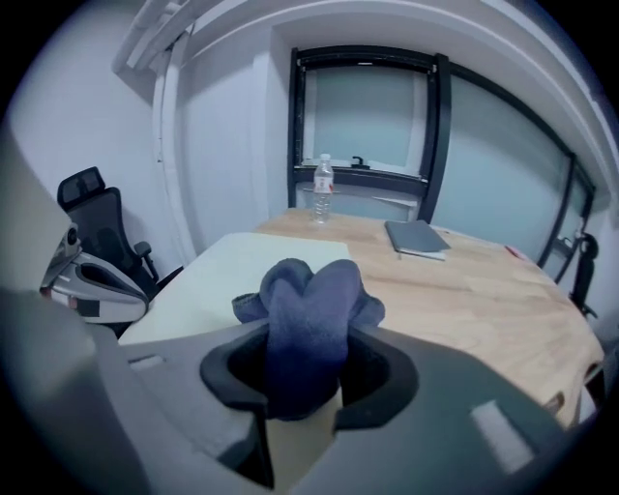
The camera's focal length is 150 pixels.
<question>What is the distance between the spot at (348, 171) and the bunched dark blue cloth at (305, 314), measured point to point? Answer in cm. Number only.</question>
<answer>96.1</answer>
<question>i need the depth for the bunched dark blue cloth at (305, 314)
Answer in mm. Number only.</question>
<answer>87</answer>
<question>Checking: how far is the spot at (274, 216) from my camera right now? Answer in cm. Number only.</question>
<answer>88.2</answer>
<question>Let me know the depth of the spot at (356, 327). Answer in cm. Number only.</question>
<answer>8.6</answer>
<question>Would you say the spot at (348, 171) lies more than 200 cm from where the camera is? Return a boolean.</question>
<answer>False</answer>
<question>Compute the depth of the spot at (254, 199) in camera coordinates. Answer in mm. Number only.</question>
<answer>797</answer>
